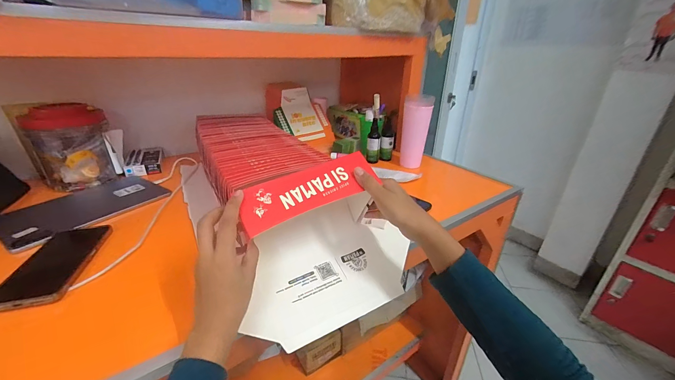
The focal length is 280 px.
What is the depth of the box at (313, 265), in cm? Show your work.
Opposite edges: (324, 162), (323, 335)
Real size ~ 21.9 cm
Size in the image = sqrt((324 - 323)**2 + (335 - 162)**2) = 173 px
Depth = focal length * real size / size in the image = 280 * 21.9 / 173 = 35.4 cm
